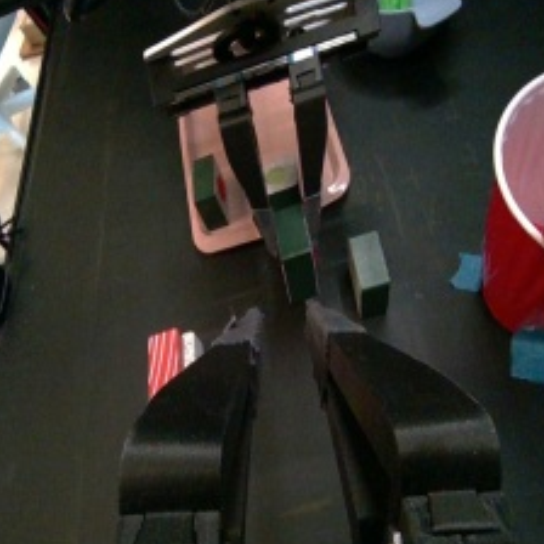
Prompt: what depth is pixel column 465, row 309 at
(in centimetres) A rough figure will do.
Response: Approximately 29 cm

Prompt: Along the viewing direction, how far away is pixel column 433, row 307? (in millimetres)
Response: Approximately 293 mm

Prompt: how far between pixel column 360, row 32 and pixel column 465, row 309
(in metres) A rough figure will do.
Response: Approximately 0.17 m

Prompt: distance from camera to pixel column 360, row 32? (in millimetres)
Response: Approximately 216 mm

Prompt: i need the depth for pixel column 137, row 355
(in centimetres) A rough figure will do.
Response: Approximately 34 cm

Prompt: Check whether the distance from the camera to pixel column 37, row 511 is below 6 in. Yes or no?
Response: No

